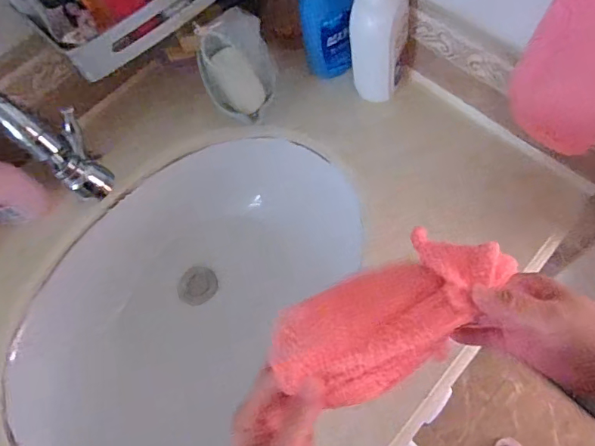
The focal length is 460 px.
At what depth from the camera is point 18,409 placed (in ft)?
1.95

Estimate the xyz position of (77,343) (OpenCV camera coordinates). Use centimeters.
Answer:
(-28.5, 15.8, 65.2)

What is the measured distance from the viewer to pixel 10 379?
59.2cm

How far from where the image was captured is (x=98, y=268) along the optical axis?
0.67 metres

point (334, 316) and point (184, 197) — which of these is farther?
point (184, 197)

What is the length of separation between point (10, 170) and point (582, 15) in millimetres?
613

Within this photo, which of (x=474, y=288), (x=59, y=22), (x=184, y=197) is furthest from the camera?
(x=184, y=197)

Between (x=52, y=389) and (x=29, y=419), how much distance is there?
3.8 centimetres

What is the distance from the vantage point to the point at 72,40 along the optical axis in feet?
1.62

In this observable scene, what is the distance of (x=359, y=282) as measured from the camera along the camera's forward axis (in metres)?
0.36

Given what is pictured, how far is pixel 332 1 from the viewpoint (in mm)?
538

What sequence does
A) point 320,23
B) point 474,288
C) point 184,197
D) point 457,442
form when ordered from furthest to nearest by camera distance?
point 457,442 > point 184,197 > point 320,23 > point 474,288

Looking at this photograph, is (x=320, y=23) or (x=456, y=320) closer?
(x=456, y=320)

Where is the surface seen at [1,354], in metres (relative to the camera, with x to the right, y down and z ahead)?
(-0.342, 0.154, 0.591)

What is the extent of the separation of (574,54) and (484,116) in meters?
0.23

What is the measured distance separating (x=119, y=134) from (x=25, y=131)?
25.3cm

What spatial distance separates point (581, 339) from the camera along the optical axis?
27.9cm

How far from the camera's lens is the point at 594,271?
2.060 feet

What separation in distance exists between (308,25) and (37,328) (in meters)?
0.50

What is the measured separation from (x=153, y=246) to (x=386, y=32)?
0.44m

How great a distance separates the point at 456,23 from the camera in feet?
1.60

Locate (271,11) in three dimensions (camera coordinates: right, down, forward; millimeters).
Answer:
(-32, -272, 599)

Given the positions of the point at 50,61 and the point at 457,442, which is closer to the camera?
the point at 50,61
